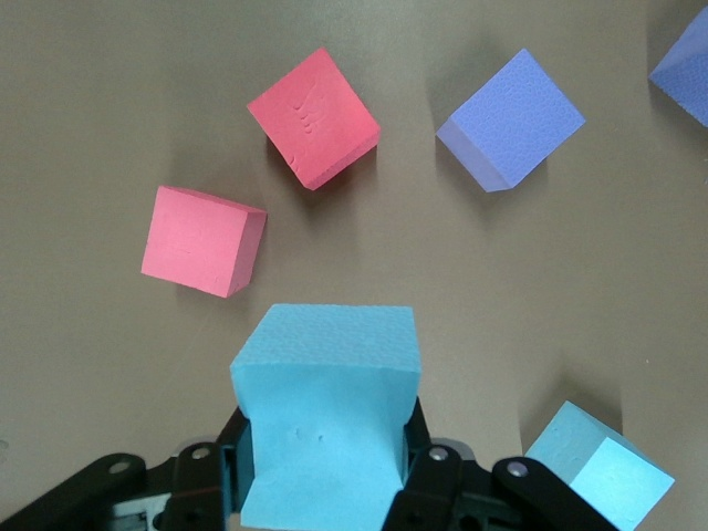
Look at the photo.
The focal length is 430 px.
A tool is carried from the pink foam cube at (x=311, y=113) straight over to the light blue block at (x=517, y=118). Does it head left or right in the picture? Right
As the camera sees it, on which side, right or left, is the pink foam cube at (x=311, y=113) free to be touched without a sideways swipe also catching the light blue foam cube at (x=603, y=467)? Left
Suppose a toy car drives from the light blue block at (x=517, y=118) straight to the photo's left side. Does it have to cross the middle of the photo? Yes
